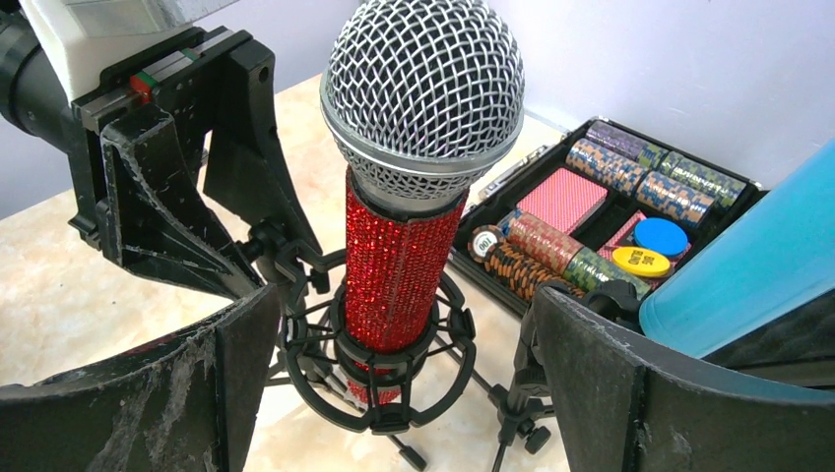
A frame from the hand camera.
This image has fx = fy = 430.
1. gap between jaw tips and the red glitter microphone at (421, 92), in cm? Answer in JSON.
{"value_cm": 7.4}
